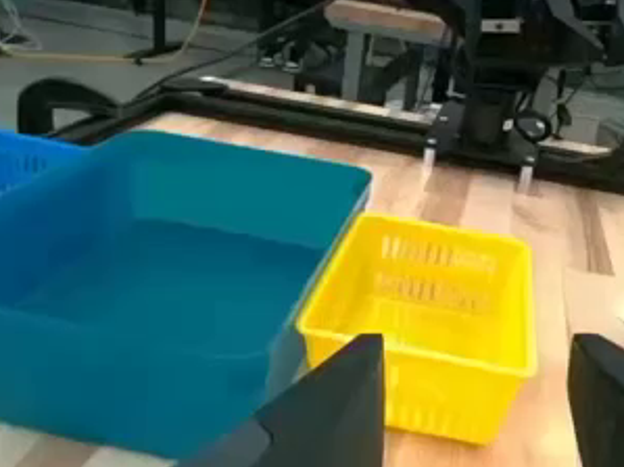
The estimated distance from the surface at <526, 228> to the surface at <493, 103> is 0.176 meters.
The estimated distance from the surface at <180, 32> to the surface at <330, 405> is 4.334 meters.
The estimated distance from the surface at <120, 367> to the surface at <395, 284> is 0.201 meters.
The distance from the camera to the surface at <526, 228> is 0.584 meters.
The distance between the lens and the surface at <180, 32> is 4.172 meters.
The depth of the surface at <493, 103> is 0.699 meters.
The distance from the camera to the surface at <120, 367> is 0.288 meters.
